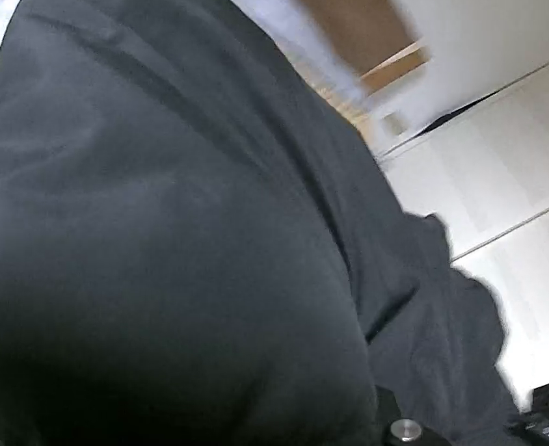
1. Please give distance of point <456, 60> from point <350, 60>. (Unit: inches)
23.7 inches
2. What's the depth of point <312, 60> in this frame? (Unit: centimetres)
129.8 centimetres
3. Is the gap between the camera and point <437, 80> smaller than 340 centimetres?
yep
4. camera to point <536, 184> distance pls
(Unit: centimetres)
160.7 centimetres
